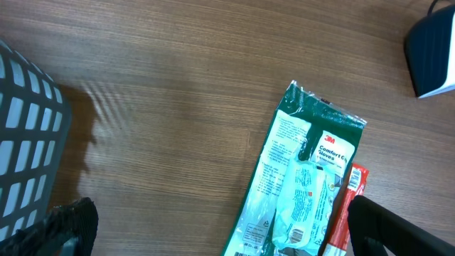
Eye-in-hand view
Should a centred tool travel towards or away from the left side of the frame to grab the grey slatted basket located at (35,109)? -> towards
Which thirds line would the package located at (313,129) have to cross the centre of the frame to reach: right or left? -> left
